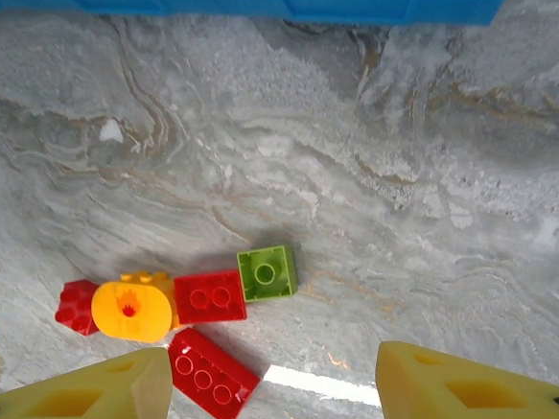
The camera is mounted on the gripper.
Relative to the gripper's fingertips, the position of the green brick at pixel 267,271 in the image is higher.
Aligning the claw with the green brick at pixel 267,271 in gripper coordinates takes 0.1 cm to the left and 5.9 cm down.
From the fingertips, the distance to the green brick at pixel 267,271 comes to 14.6 cm.
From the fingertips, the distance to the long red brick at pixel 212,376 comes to 16.8 cm.
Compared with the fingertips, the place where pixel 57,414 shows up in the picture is lower.
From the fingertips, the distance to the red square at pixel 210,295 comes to 15.7 cm.
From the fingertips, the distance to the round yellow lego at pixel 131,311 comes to 18.3 cm.
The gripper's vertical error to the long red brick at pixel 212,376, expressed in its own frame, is 12.4 cm down.
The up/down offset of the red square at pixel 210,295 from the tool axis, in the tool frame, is 7.6 cm down.
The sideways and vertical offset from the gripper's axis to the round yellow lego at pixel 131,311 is 9.2 cm to the left and 8.9 cm down.
